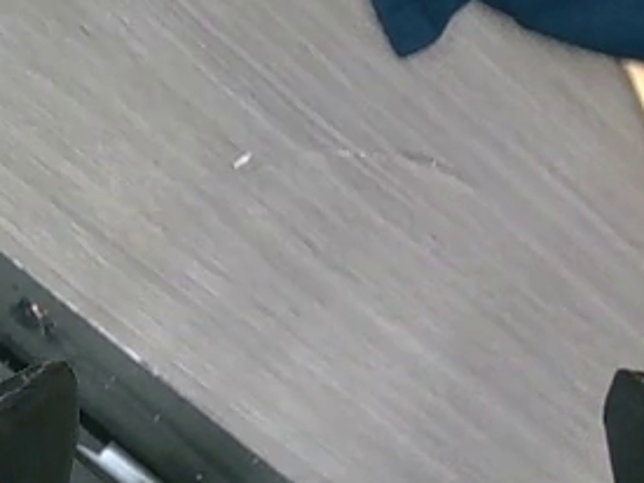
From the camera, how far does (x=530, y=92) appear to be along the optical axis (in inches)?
16.34

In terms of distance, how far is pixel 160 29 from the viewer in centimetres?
39.8

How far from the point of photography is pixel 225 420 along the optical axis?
408 mm

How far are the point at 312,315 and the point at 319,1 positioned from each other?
0.138 metres

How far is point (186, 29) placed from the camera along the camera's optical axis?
399mm

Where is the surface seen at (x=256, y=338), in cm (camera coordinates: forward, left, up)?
(40.8, 2.9, -4.3)

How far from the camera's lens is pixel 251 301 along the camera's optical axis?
407 millimetres

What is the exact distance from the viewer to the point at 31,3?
393 mm

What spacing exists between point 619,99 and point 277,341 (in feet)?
0.627

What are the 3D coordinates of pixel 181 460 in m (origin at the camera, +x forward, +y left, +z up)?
(0.412, 0.063, -0.099)

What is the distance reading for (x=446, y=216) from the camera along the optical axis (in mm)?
414

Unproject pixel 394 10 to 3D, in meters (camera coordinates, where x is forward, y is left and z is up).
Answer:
(0.389, -0.031, 0.097)

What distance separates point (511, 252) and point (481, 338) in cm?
4.2

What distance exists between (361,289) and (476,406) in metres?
0.077

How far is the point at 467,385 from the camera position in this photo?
418 mm

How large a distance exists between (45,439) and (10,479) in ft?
0.044

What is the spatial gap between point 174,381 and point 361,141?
0.134m

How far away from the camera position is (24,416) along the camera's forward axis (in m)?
0.127
